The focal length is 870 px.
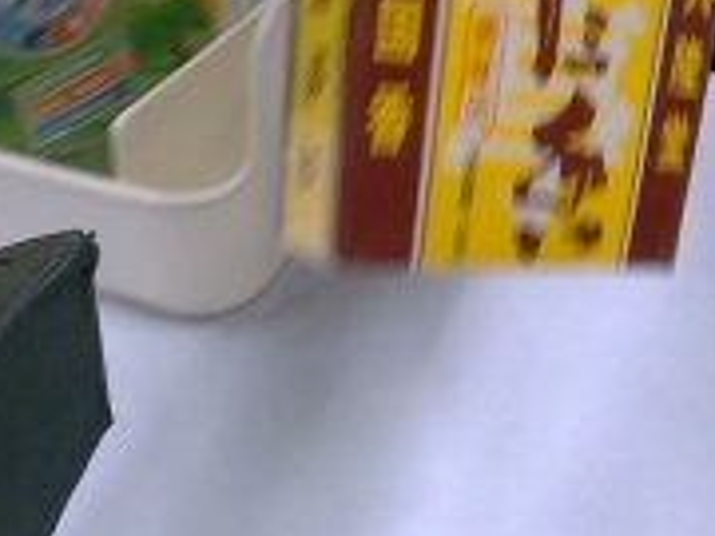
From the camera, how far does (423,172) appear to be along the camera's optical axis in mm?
137

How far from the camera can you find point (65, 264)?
100 millimetres

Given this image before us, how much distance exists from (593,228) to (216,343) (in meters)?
0.133

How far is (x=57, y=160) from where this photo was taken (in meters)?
0.259

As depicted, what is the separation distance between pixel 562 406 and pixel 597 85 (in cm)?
11.6

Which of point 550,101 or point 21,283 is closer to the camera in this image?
point 21,283

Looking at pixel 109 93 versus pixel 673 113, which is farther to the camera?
pixel 109 93

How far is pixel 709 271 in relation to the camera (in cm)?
27.9

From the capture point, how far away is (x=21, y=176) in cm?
22.6

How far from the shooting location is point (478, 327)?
25.6 centimetres

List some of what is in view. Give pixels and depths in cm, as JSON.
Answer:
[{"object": "box", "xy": [506, 45], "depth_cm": 13.5}]

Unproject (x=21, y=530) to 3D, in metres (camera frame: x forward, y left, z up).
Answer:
(0.085, 0.033, -0.026)

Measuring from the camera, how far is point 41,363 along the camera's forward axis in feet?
0.301

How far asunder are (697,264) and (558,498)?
110 mm

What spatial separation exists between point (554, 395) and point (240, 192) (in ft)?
0.333

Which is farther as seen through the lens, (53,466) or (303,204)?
(303,204)

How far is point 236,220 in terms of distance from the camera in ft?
0.734

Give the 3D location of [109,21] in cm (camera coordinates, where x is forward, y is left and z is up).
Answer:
(24.2, 6.8, 6.7)
